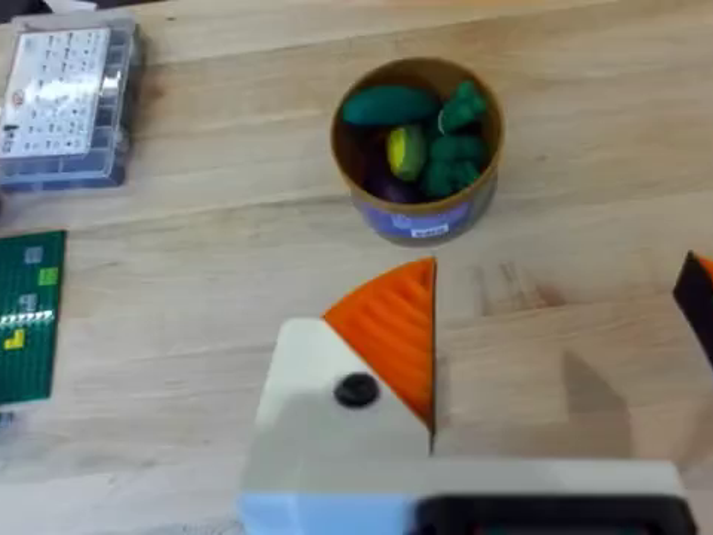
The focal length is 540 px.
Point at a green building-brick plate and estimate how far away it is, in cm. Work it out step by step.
Pixel: (9, 311)
Opposite edges: (8, 238), (8, 401)
Apparent size = 401 - 238 = 163 px
Real size ≈ 13.6 cm
Depth = focal length × real size / apparent size = 540 × 13.6 / 163 = 45.1 cm
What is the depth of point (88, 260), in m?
0.456
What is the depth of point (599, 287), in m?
0.418
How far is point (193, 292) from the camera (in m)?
0.445
